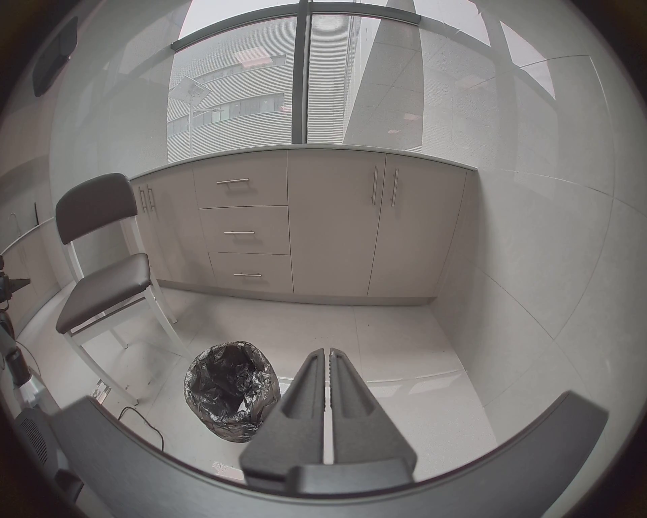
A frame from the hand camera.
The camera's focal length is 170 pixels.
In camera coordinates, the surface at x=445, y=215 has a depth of 0.660m.
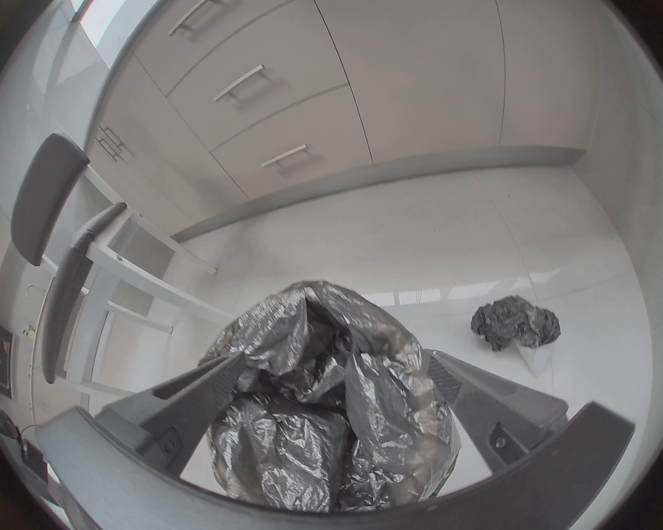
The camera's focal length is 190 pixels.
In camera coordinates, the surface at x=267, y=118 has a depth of 0.390m.
